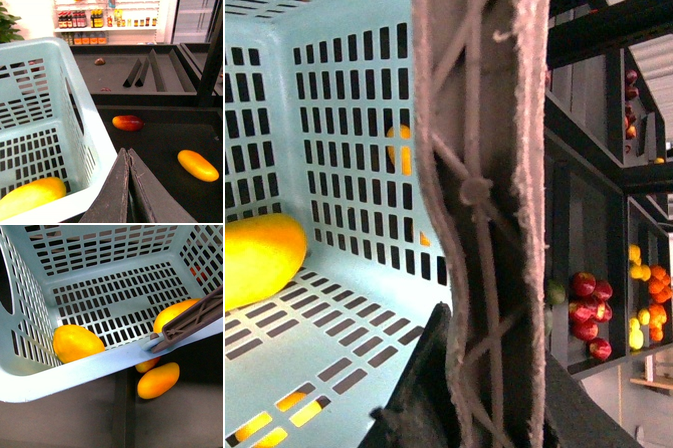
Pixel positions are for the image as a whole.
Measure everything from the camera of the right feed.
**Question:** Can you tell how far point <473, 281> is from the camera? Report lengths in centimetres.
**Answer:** Approximately 7.4 cm.

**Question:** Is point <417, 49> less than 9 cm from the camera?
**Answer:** Yes.

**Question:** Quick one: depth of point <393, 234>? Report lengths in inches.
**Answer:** Around 12.1 in.

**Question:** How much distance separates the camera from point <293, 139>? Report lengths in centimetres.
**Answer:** Maybe 33.0 cm.

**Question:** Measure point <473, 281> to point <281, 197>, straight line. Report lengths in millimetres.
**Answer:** Roughly 303 mm.

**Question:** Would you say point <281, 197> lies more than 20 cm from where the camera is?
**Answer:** Yes.

